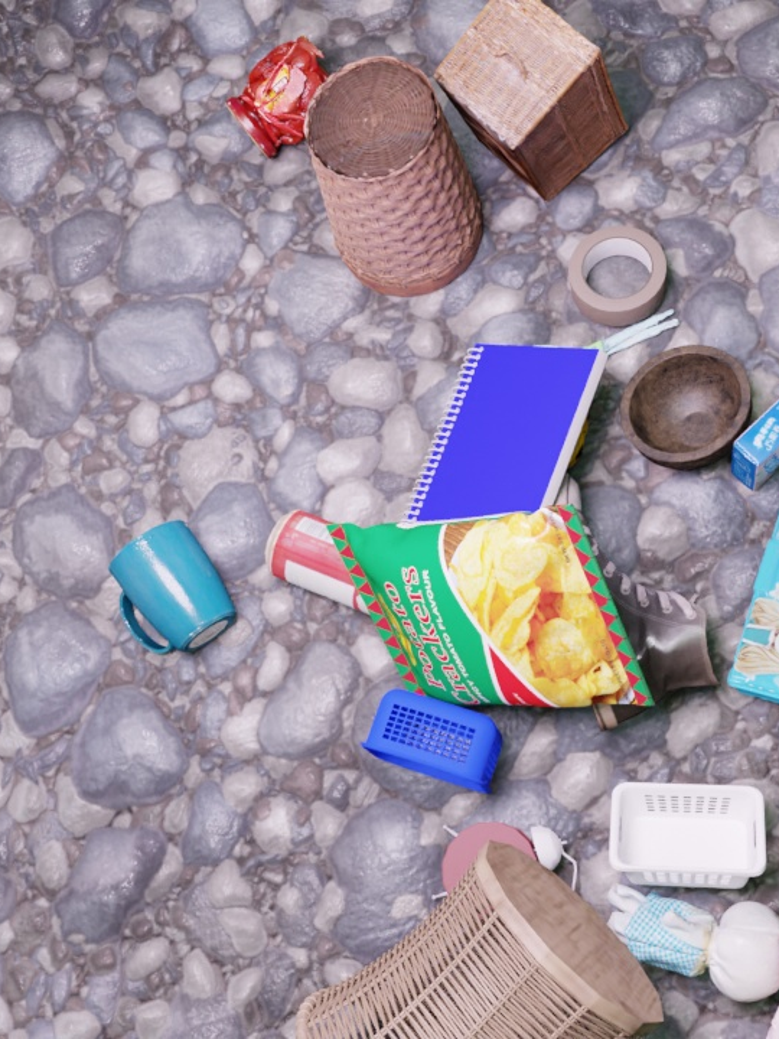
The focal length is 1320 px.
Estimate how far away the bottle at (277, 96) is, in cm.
133.2
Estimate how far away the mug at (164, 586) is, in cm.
123.8
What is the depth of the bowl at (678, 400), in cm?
121.9
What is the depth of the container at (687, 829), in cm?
112.9
